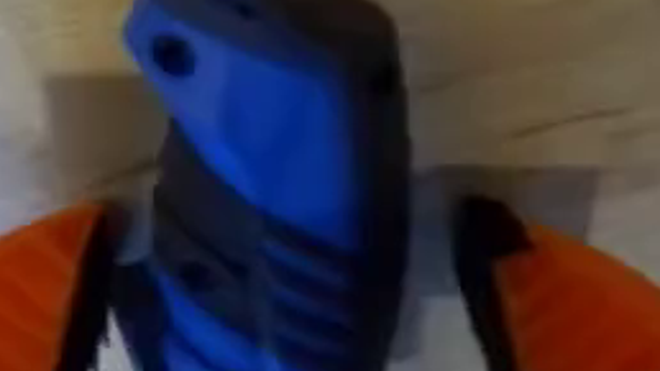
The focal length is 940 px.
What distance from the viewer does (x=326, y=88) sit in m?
0.164

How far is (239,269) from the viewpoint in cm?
17.4

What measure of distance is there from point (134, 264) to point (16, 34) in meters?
0.057

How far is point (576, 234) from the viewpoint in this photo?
18.4cm

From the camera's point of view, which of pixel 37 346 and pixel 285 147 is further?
pixel 285 147

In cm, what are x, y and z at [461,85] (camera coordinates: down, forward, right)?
(-1.7, 16.0, 2.2)

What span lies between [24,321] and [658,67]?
11.2 cm

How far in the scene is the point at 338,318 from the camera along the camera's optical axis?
178 mm

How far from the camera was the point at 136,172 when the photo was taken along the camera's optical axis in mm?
189

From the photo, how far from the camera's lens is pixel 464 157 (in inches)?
6.79

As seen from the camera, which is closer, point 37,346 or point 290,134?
point 37,346

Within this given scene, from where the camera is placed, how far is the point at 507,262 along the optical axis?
0.169 metres

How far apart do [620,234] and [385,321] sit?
1.88 inches

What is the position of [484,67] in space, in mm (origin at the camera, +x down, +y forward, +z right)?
(-20, 159, 26)

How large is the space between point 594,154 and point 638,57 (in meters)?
0.019

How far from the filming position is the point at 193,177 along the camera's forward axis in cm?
17.2

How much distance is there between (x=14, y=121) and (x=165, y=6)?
33mm

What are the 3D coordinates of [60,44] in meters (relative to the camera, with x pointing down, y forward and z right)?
(-0.023, 0.149, -0.044)

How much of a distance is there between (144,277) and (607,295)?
0.087 meters

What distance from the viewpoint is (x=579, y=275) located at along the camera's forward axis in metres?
0.160
